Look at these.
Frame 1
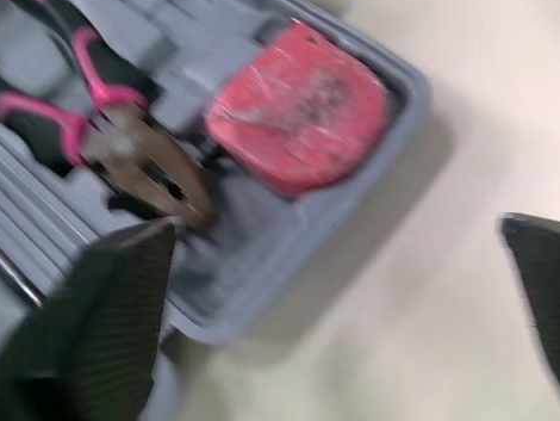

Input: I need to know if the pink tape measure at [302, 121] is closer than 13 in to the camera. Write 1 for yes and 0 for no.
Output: 1
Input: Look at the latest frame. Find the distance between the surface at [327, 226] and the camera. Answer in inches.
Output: About 6.3 in.
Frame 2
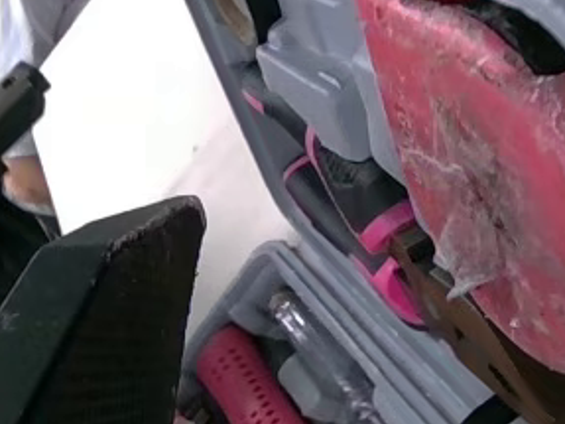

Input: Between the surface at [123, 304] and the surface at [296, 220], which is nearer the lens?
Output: The surface at [123, 304].
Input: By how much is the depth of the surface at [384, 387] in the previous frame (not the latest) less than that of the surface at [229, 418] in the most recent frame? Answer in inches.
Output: 4.5 in.
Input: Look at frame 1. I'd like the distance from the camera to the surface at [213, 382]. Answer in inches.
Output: About 6.4 in.
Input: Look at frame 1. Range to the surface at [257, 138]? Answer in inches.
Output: About 6.6 in.
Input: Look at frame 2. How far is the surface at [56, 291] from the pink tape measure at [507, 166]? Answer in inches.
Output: About 2.0 in.
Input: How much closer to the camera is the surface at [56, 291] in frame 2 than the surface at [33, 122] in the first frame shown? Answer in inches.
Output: 4.3 in.
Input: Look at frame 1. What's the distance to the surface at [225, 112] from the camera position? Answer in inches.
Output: About 6.9 in.
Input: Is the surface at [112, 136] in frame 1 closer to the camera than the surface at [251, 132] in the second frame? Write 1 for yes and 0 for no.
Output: 1
